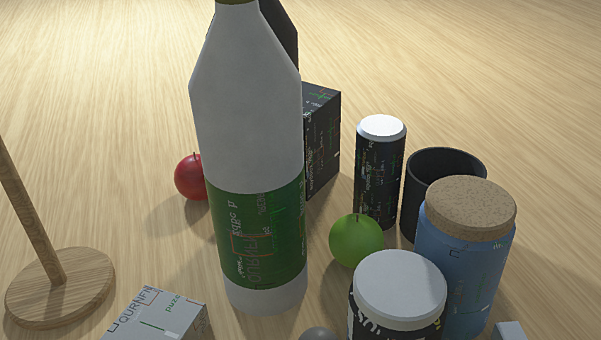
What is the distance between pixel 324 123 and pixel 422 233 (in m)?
0.230

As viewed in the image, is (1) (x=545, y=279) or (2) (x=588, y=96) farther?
(2) (x=588, y=96)

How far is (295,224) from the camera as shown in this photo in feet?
1.378

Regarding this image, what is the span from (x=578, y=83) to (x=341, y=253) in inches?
25.18

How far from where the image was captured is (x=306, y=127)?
54.7 centimetres

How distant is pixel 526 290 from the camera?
1.589 feet

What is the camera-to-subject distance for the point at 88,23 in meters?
1.224

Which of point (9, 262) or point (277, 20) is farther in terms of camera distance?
point (9, 262)

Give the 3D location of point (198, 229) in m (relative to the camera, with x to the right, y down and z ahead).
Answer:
(-0.123, 0.072, 0.574)

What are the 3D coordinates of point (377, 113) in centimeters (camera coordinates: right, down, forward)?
(12.9, -9.4, 79.2)

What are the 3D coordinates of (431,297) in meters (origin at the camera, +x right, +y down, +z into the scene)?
(0.096, 0.093, 0.346)

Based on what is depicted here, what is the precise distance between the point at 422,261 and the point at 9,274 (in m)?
0.447

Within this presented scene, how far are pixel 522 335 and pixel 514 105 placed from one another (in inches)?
19.20

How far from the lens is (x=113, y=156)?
710 millimetres

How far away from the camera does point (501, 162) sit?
66.7 centimetres

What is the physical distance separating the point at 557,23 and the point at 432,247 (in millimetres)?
977

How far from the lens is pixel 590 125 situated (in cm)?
74.0

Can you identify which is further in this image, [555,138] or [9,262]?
[555,138]

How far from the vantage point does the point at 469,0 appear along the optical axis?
4.218 ft

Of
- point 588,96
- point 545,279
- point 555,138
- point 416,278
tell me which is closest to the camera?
point 416,278

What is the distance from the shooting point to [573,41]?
40.31 inches

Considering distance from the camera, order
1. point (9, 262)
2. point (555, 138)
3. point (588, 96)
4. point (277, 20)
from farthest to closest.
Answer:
point (588, 96) > point (555, 138) > point (9, 262) > point (277, 20)

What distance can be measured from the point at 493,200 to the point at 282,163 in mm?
172
